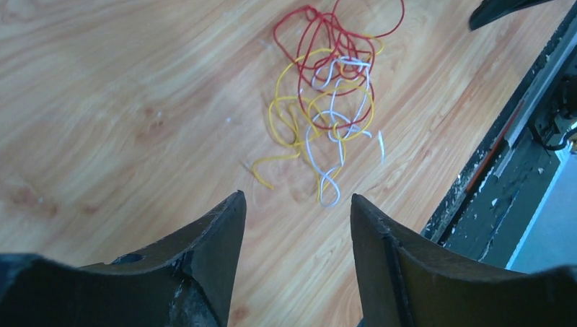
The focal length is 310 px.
The estimated depth of pixel (x=554, y=169) from the camera is 0.46 meters.
The distance between the camera and pixel (x=414, y=73) comes out to 0.34 meters.
From the lens, pixel (x=26, y=212) is about 0.20 meters away.
Pixel (x=373, y=197) is at a depth of 0.32 meters.
The camera is separated from pixel (x=283, y=32) by 0.27 meters.
Pixel (x=293, y=235) is at a depth of 0.28 meters.
The z-distance from the camera to pixel (x=229, y=154) is 0.26 meters.
Going straight from pixel (x=373, y=197) to pixel (x=283, y=32) covers 0.18 meters.
